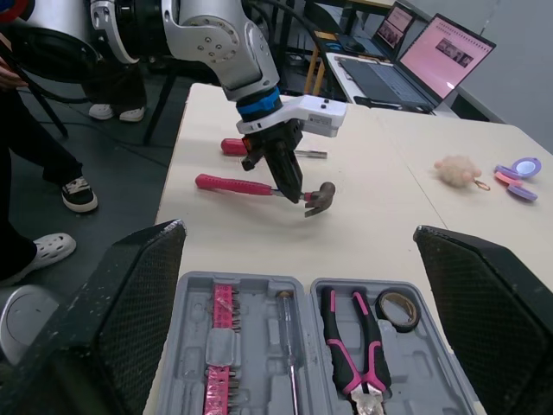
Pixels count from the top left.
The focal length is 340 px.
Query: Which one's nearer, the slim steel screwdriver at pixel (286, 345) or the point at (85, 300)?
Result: Of the two, the slim steel screwdriver at pixel (286, 345) and the point at (85, 300), the one nearest the camera is the point at (85, 300).
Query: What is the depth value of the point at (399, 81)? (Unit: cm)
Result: The point at (399, 81) sits 119.3 centimetres from the camera.
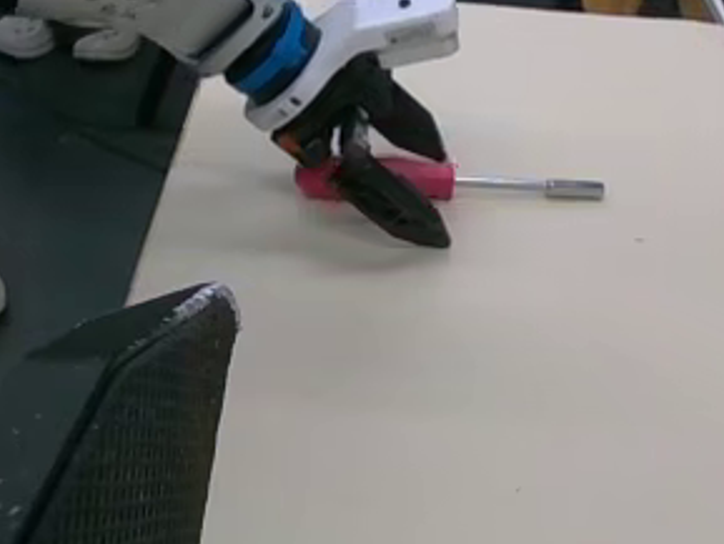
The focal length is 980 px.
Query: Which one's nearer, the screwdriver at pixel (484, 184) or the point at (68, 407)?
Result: Of the two, the screwdriver at pixel (484, 184) and the point at (68, 407), the one nearest the camera is the point at (68, 407).
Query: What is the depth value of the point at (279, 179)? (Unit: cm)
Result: The point at (279, 179) sits 56.4 centimetres from the camera.
